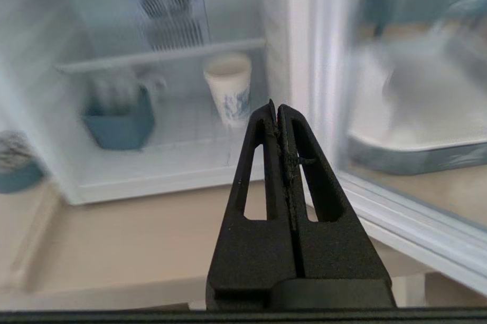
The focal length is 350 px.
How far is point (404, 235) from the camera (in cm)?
41.8
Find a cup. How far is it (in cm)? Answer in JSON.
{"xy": [229, 88], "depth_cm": 53.4}
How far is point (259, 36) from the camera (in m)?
0.61
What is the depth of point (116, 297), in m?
0.48
